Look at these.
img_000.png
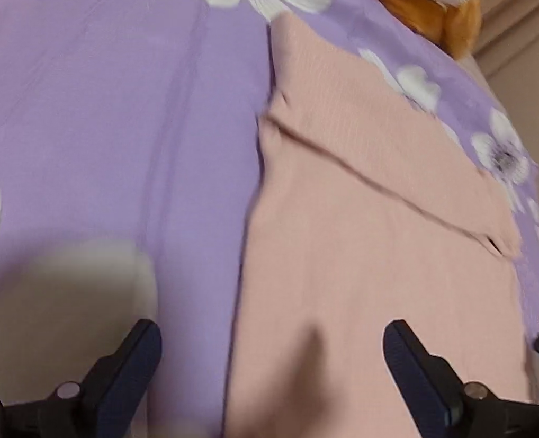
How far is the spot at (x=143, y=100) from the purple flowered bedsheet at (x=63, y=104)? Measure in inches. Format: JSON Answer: {"answer_in": 1.9}
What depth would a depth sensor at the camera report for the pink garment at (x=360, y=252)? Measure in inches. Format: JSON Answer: {"answer_in": 8.1}
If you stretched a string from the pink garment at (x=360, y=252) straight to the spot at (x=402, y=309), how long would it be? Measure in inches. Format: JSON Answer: {"answer_in": 2.0}
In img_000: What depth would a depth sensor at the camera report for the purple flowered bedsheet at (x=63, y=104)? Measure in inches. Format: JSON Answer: {"answer_in": 5.7}
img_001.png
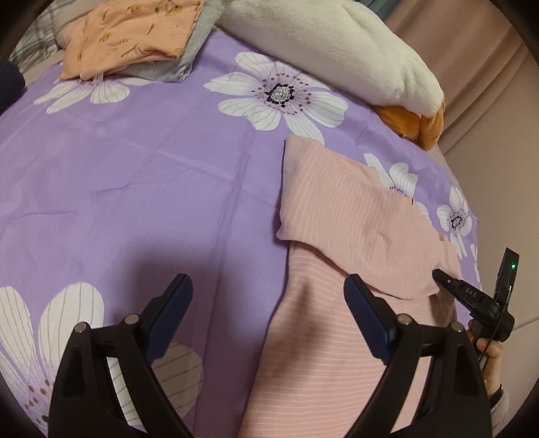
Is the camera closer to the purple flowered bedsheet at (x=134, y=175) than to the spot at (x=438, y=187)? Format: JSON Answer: {"answer": true}
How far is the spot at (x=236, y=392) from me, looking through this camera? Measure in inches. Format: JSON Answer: {"answer_in": 4.2}
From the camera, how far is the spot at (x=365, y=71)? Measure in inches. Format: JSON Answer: {"answer_in": 10.4}
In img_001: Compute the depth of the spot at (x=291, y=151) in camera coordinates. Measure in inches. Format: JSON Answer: {"answer_in": 9.6}
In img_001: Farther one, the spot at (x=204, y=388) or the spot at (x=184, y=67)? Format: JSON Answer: {"answer": "spot at (x=184, y=67)"}
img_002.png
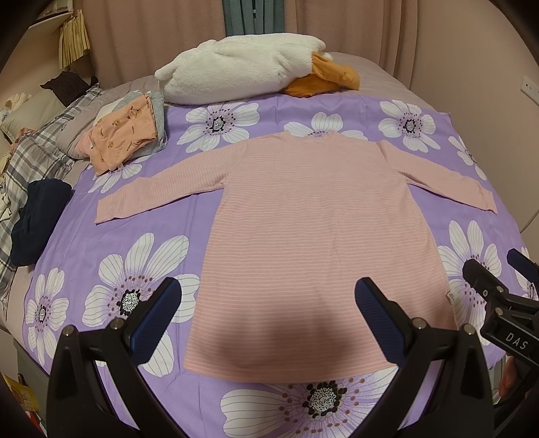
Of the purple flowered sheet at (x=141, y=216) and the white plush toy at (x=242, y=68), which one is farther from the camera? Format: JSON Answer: {"answer": "white plush toy"}
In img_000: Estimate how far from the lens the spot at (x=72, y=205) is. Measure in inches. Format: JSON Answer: {"answer_in": 5.1}
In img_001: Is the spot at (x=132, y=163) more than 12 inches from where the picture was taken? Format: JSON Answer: {"answer": false}
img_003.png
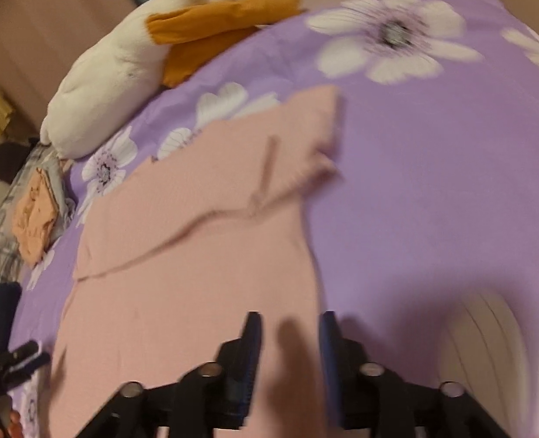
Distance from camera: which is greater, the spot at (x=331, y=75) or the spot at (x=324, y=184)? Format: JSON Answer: {"answer": "spot at (x=331, y=75)"}
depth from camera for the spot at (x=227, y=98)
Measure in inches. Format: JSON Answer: {"answer_in": 15.2}
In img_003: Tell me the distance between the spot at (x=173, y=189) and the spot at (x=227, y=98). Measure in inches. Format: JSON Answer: {"answer_in": 7.6}
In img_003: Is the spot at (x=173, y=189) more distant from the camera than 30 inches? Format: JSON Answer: {"answer": false}
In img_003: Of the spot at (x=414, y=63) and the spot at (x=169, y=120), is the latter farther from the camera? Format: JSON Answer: {"answer": true}
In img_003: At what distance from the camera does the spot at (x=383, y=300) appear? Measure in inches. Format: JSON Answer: {"answer_in": 5.0}
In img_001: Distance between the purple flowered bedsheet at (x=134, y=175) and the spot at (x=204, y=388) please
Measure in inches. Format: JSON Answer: {"answer_in": 7.1}
